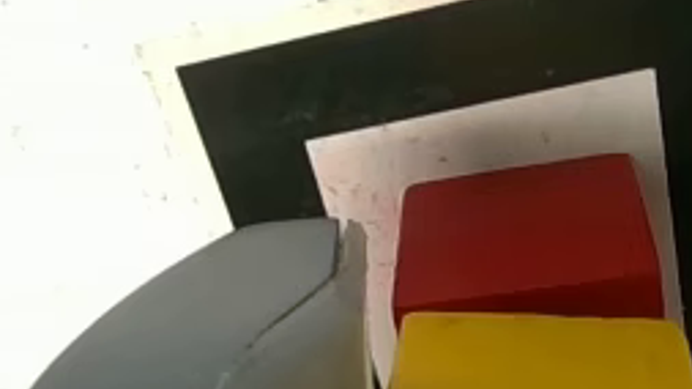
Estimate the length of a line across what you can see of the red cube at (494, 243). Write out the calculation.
Physical size: about 4.0 cm
Opposite edges: (397, 249), (651, 235)
Apparent size = sqrt((651 - 397)^2 + (249 - 235)^2) = 254 px
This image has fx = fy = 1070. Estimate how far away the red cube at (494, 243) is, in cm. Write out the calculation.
Depth = focal length * physical size / apparent size = 1070 * 4.0 / 254 = 16.9 cm
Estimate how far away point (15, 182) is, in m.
0.201
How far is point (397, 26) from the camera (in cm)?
17.7
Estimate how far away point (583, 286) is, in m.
0.155
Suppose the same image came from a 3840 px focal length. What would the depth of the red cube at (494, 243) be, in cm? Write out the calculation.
Depth = focal length * physical size / apparent size = 3840 * 4.0 / 254 = 60.5 cm
